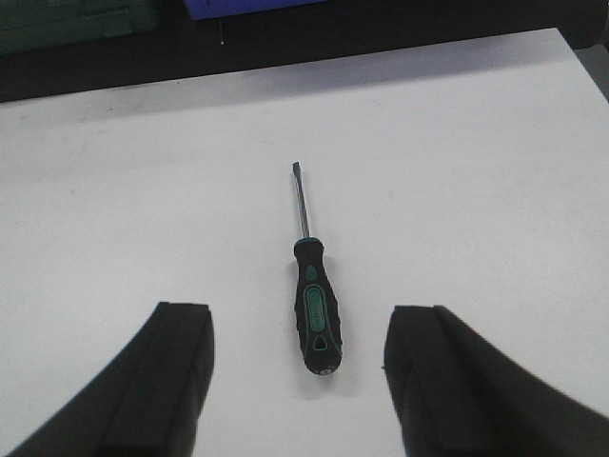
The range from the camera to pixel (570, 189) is 40 centimetres.
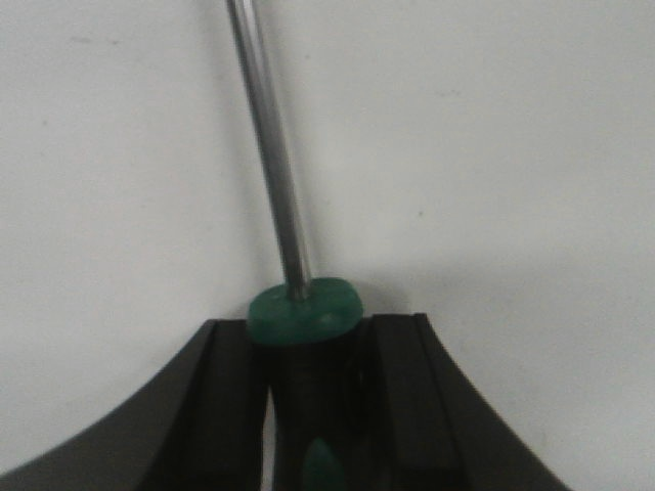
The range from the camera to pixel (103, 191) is 12 centimetres.
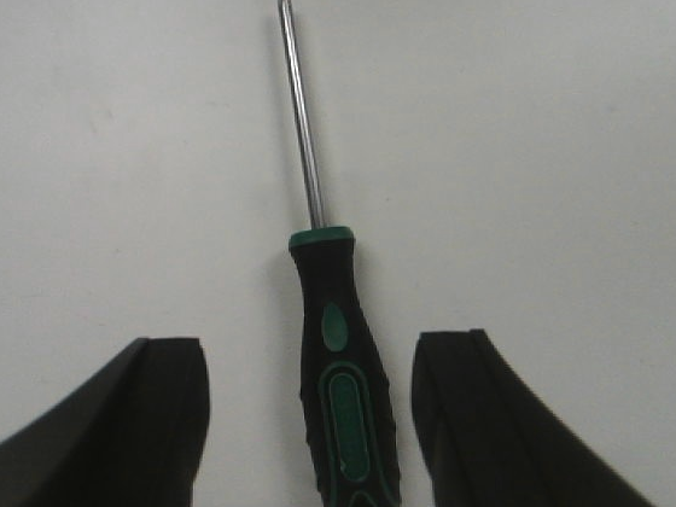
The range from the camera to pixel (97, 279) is 24 centimetres.
